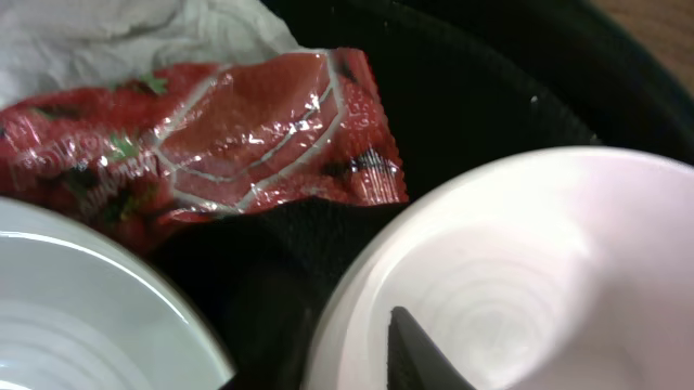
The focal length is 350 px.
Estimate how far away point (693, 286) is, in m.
0.10
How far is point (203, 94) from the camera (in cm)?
9.5
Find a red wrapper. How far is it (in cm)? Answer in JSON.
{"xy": [208, 141], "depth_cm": 10.1}
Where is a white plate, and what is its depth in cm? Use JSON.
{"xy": [102, 330], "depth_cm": 11.4}
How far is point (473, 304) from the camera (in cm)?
11.5
